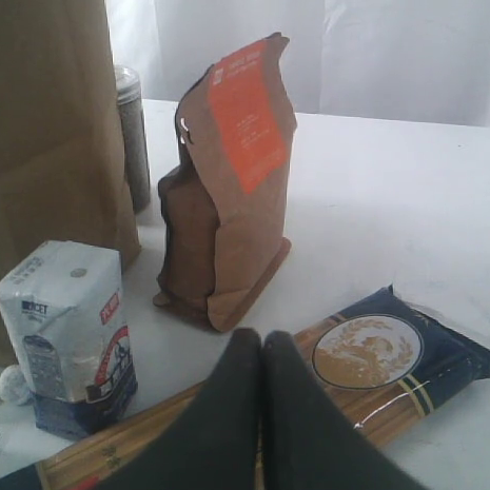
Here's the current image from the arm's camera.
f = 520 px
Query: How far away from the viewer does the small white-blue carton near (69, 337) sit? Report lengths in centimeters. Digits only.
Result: 24.6
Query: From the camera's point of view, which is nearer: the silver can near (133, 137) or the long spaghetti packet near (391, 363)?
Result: long spaghetti packet
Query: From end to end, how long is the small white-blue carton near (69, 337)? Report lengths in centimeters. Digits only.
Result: 10.5
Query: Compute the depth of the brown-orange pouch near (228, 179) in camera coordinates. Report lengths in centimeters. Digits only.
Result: 31.9
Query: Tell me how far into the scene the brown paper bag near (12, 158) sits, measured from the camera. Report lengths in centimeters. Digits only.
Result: 28.0
